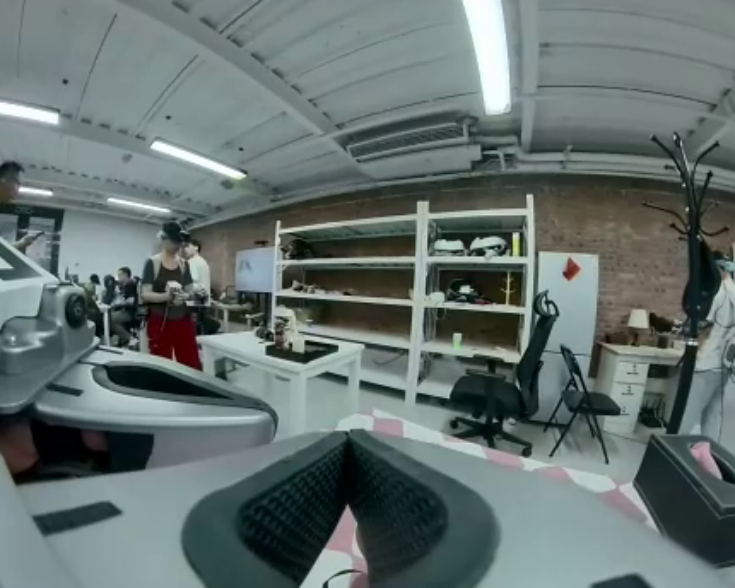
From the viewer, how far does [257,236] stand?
452.5 cm

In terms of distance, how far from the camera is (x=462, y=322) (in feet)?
9.37

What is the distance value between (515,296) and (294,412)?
246.3 centimetres

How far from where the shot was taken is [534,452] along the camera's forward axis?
159.4 cm

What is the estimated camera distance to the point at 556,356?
6.401 ft

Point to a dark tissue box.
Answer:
(711, 494)

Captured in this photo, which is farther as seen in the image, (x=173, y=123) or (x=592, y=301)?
(x=173, y=123)

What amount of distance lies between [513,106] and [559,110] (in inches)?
18.27

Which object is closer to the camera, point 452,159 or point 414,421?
point 414,421

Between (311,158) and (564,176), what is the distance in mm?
3125

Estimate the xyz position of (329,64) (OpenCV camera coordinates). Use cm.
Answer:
(-29.0, -187.9, 171.3)

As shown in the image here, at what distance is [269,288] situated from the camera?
3.77 metres

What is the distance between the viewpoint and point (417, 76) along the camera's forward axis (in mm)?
1812

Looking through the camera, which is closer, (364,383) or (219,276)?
(364,383)

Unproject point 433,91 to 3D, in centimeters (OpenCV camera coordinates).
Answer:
(60.3, -181.9, 198.1)

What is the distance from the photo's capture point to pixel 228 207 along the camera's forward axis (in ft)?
16.45

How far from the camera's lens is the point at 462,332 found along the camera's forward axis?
2.85 m

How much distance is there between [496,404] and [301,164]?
3.68m
